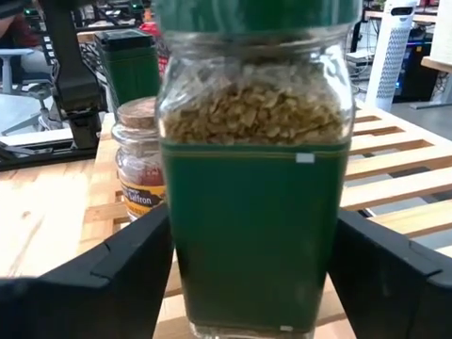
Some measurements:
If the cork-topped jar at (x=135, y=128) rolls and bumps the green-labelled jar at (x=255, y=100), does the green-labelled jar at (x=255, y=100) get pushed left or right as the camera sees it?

right

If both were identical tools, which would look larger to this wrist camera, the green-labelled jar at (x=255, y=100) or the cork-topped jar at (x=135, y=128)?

the green-labelled jar

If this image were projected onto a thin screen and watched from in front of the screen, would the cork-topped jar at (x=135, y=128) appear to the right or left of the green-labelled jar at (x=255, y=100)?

left

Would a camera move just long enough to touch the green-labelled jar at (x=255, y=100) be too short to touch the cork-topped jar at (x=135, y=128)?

yes

